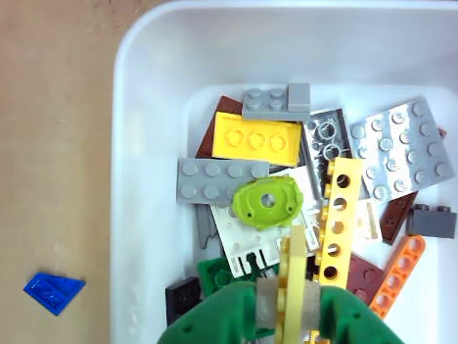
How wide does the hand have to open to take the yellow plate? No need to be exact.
Approximately 2 cm.
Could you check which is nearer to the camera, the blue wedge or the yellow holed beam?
The yellow holed beam, by the look of it.
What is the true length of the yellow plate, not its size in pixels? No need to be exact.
Estimated 5 cm.
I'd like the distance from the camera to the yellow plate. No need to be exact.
I'd estimate 21 cm.
